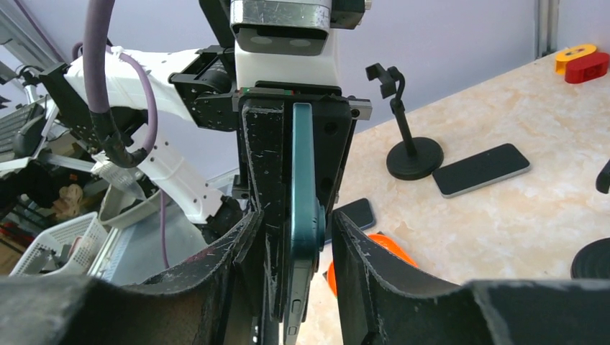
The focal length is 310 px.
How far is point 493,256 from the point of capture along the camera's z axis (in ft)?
1.459

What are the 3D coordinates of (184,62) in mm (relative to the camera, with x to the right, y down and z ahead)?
(-118, -109, 303)

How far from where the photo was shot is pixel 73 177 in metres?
2.848

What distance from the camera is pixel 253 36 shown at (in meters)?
0.138

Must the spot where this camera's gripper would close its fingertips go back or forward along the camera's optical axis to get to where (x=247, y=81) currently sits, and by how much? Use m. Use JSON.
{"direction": "forward", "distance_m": 0.022}

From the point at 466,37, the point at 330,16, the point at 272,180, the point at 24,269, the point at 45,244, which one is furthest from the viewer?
the point at 45,244

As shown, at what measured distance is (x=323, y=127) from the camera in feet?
0.532

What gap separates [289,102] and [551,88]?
0.682 m

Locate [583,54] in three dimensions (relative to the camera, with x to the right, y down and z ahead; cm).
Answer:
(53.4, -23.1, 59.0)

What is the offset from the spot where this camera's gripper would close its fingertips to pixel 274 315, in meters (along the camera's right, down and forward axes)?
(-0.013, 0.059, 0.025)

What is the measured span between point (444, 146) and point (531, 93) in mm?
207

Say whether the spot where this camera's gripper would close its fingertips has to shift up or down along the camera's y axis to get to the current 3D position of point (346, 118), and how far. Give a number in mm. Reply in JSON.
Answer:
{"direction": "up", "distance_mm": 49}

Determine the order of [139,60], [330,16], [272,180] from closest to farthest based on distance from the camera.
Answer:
[330,16]
[272,180]
[139,60]

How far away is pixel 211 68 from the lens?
28.5cm

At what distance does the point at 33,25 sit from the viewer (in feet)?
2.140

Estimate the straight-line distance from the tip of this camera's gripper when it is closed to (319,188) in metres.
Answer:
0.033

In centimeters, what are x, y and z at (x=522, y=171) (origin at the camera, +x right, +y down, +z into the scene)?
(35.9, -0.5, 50.8)

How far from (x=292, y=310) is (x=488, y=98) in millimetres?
710

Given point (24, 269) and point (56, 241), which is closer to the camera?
point (24, 269)

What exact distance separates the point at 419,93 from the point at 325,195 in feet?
2.337

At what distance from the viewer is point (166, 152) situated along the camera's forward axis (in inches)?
19.41

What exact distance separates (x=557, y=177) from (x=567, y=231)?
98 mm

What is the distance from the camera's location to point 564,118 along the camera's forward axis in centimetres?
54.9

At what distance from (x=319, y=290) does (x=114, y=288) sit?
1.750ft

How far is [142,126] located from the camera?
1.494 ft

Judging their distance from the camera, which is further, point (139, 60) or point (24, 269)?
point (24, 269)

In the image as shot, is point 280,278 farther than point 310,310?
No
